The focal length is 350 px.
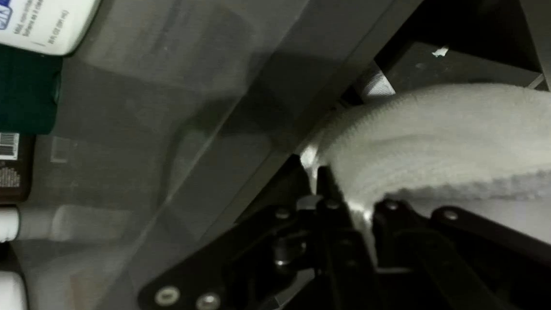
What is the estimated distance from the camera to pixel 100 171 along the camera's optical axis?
211 millimetres

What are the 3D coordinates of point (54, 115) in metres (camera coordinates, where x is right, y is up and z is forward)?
(-0.165, 0.029, 0.265)

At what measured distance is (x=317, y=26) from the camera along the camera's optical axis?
12.7 centimetres

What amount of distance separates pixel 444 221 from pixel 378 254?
2.5 centimetres

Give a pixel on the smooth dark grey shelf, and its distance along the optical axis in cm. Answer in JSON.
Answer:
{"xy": [130, 125], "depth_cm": 19.2}

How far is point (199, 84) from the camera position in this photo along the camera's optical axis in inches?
6.03

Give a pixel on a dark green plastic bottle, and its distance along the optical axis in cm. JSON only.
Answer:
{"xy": [8, 86], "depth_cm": 24.1}

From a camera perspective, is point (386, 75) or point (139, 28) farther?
point (386, 75)

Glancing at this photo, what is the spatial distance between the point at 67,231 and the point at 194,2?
17.2 cm

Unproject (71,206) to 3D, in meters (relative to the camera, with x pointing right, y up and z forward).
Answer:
(-0.134, -0.034, 0.235)

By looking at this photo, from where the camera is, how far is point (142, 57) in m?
0.190

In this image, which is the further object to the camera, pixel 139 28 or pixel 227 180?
pixel 139 28

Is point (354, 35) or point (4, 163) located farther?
point (4, 163)

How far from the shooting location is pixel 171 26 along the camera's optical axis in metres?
0.174

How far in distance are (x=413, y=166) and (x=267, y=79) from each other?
2.54 inches

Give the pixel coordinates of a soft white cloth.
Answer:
(443, 140)

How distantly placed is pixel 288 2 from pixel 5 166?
26.8cm

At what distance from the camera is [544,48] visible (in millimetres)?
253

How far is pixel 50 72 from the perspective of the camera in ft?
0.853

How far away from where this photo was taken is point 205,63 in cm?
15.1
